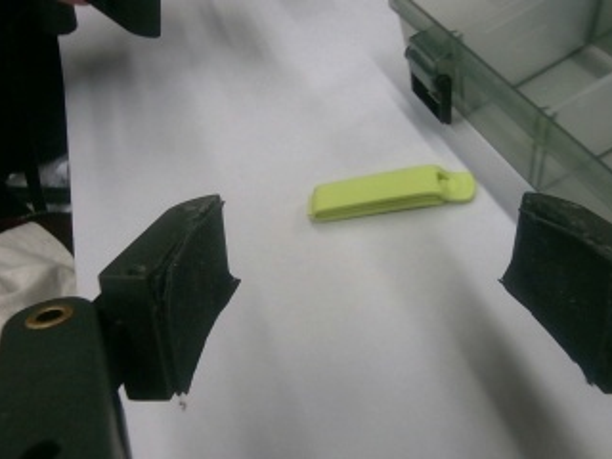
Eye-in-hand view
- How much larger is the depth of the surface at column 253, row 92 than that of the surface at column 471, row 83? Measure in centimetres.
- 9.0 cm
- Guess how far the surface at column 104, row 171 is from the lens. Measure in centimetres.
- 25.1 cm
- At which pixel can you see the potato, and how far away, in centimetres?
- No potato in view
